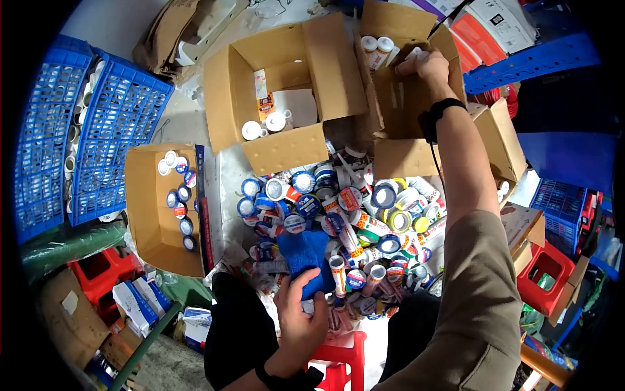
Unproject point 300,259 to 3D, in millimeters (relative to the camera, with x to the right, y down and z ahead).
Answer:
(-35, 103, 298)

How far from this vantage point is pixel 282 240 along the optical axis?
361 millimetres

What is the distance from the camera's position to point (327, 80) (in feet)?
1.29

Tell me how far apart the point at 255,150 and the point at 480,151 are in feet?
1.47

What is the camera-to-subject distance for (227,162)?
674mm

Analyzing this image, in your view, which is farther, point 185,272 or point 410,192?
point 185,272

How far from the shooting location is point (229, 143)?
44.3cm

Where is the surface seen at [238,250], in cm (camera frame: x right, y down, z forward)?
(-33.2, 22.7, 71.3)

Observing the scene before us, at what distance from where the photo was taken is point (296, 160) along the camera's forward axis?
47.7cm

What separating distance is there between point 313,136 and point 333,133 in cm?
21.2

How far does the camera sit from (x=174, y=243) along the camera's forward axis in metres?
0.69

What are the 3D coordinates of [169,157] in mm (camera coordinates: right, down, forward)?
(-610, -140, 617)

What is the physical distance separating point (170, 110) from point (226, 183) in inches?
17.22

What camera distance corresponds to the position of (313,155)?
0.48 metres

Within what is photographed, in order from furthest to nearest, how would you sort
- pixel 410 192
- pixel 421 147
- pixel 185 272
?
pixel 185 272 > pixel 410 192 > pixel 421 147

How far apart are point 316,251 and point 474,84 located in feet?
2.28

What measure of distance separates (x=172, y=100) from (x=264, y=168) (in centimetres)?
62.4

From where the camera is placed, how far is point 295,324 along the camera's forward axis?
0.744ft

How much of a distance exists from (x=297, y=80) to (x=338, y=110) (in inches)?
12.49

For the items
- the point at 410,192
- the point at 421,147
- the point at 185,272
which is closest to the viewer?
the point at 421,147

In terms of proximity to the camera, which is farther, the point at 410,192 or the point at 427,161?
the point at 410,192

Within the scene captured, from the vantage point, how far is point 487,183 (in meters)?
0.20
